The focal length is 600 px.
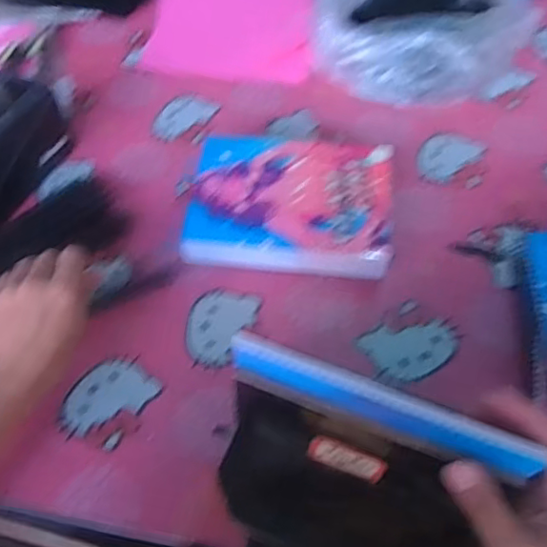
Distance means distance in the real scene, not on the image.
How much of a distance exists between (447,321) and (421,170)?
0.647 ft

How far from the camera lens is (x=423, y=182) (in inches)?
26.93

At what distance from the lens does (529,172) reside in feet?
2.310

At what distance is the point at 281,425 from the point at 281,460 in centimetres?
2.8

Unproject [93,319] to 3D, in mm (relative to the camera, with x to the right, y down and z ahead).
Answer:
(-177, 45, 575)

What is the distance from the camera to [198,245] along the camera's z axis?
579 mm

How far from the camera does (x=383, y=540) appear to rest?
476 mm

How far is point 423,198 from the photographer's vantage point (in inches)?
26.30

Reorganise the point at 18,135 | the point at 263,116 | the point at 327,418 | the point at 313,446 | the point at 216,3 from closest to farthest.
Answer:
the point at 327,418 < the point at 313,446 < the point at 18,135 < the point at 263,116 < the point at 216,3

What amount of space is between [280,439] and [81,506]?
0.172m

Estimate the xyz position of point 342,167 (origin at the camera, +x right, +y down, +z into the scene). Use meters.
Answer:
(0.070, -0.112, 0.639)

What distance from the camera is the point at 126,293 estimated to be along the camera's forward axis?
0.595 metres

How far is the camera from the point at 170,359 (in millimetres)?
555

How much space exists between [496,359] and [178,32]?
0.607m

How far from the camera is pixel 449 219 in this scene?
0.653 metres

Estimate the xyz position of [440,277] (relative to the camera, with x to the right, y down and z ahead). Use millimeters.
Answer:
(163, 5, 608)

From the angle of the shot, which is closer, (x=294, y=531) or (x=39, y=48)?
(x=294, y=531)

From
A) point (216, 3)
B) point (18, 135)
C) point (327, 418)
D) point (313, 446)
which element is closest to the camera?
point (327, 418)

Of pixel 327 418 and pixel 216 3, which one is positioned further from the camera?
pixel 216 3

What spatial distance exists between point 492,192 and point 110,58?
0.520 meters

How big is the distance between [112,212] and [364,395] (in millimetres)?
394

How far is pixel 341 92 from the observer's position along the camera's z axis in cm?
76.4
